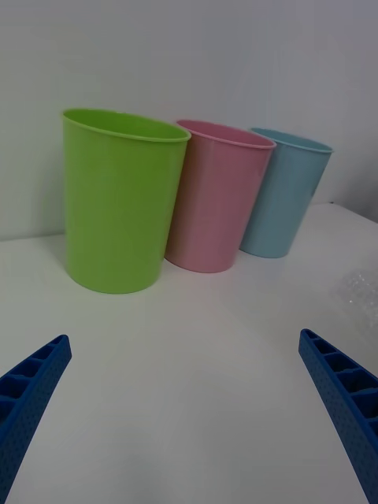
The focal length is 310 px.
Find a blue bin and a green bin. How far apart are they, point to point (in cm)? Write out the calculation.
Blue bin: at (286, 193), depth ≈ 55.7 cm
Green bin: at (118, 196), depth ≈ 35.4 cm
Difference across the image ≈ 26.1 cm
Depth difference = 55.7 - 35.4 = 20.3 cm
Total distance = sqrt(difference across the image^2 + depth difference^2) = sqrt(26.1^2 + 20.3^2) = 33.1 cm
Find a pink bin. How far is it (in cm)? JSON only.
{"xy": [216, 196], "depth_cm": 45.0}
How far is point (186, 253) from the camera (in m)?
0.51
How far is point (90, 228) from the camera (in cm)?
37.5
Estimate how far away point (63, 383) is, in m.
0.30
